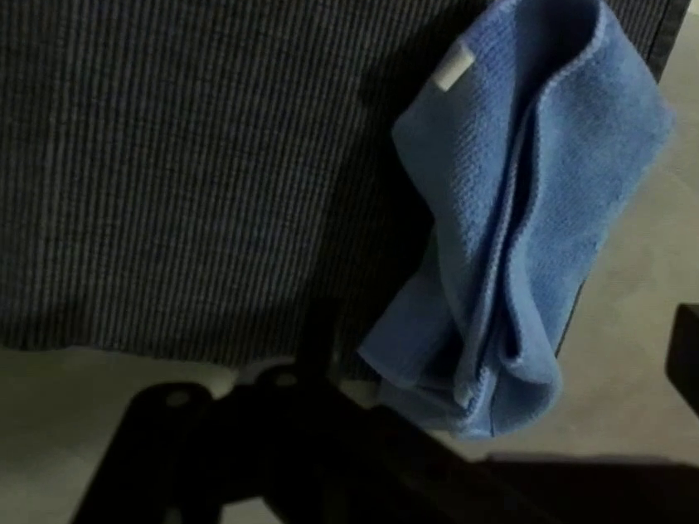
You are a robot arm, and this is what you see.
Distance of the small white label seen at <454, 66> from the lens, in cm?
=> 18.7 cm.
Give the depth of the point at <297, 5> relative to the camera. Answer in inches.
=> 8.0 in.
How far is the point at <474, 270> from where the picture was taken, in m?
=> 0.189 m.
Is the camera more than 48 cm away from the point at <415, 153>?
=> No.
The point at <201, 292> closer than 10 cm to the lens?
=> No.
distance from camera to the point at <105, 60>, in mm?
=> 203 mm.
